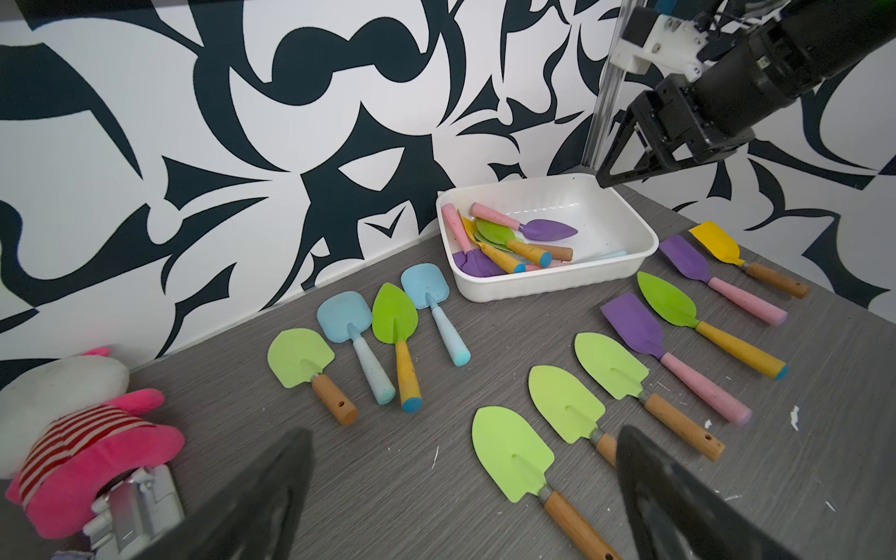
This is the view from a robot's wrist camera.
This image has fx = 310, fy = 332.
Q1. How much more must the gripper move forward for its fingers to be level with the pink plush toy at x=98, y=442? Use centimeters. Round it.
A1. 14 centimetres

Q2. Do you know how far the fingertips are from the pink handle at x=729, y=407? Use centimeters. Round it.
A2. 44 centimetres

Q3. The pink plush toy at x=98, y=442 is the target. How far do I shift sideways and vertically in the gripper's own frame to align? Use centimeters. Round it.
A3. 35 centimetres left and 19 centimetres down

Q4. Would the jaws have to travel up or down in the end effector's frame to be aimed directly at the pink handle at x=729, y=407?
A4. down

